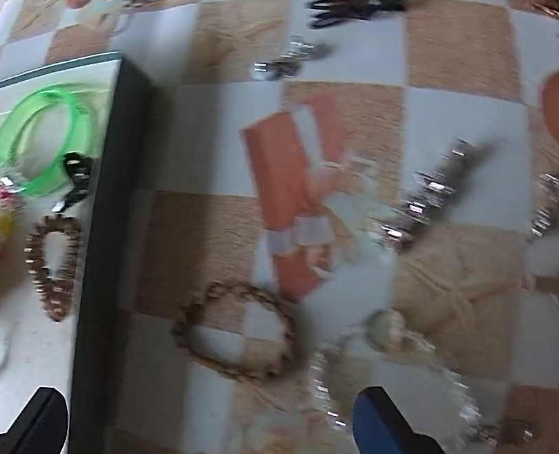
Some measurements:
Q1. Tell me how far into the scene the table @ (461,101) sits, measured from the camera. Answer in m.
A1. 0.192 meters

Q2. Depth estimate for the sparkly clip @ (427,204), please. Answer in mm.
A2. 182 millimeters

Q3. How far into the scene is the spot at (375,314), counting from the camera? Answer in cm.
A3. 18.2 centimeters

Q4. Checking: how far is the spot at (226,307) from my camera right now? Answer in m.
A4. 0.199 meters

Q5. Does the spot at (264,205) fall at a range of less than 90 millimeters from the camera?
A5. no

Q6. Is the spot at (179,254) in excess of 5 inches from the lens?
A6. yes

